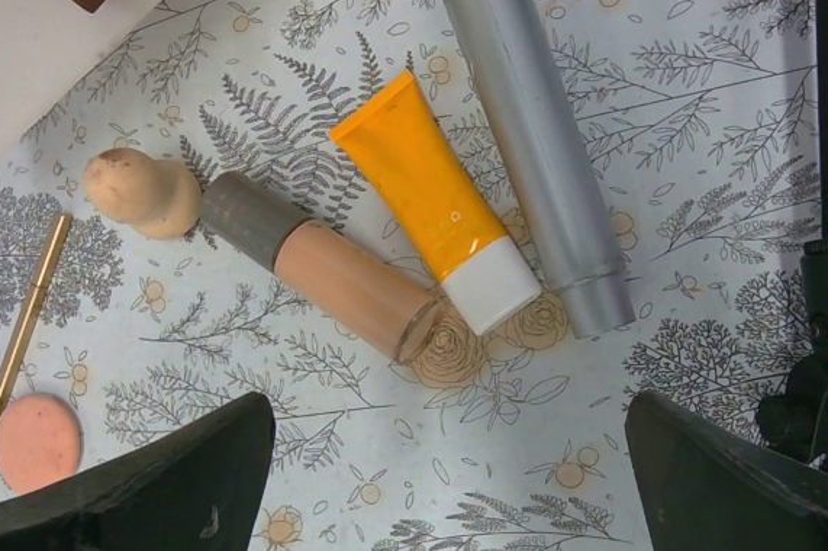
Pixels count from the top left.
In the photo, the salmon-pink disc is found to the left of the gripper.
The forward distance from the fingertips along the gripper's pointing direction to the salmon-pink disc is 8.4 cm.
